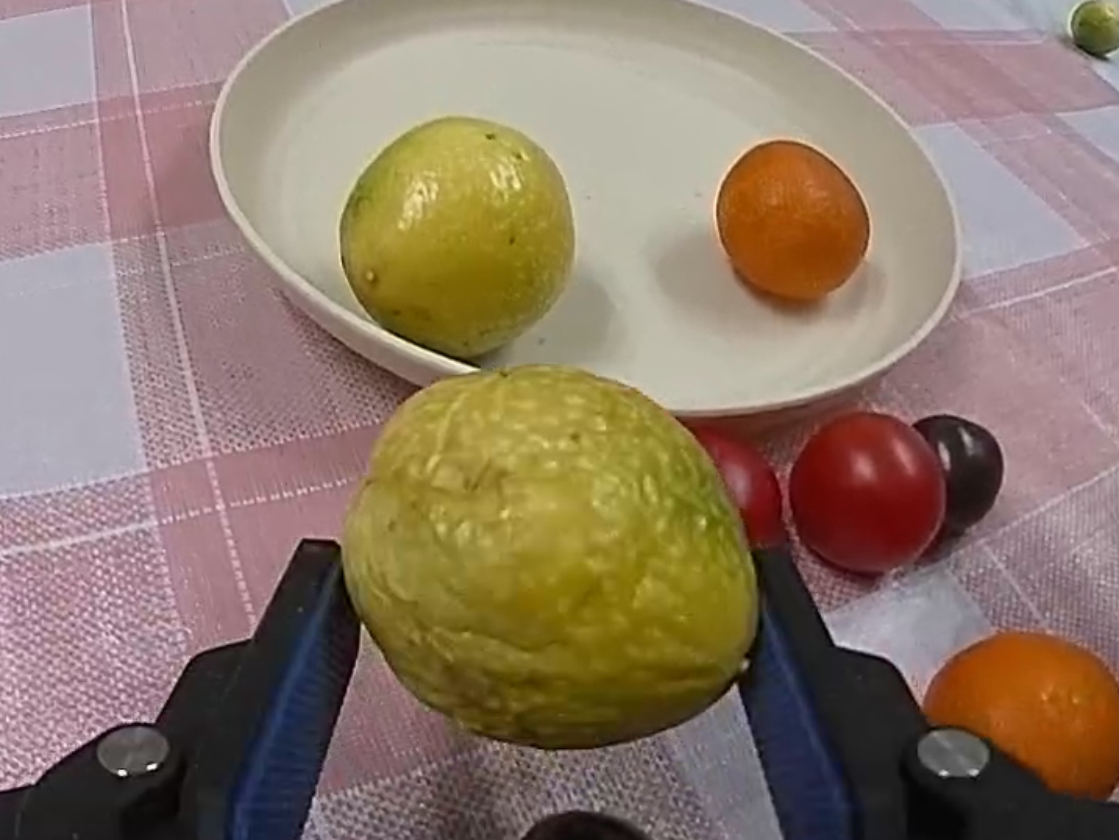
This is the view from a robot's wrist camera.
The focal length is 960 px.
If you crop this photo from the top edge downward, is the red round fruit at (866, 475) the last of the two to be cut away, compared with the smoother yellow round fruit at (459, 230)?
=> Yes.
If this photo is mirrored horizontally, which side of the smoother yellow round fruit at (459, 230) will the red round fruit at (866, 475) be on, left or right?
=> Left.
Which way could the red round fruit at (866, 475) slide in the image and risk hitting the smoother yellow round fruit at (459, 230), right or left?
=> Left.
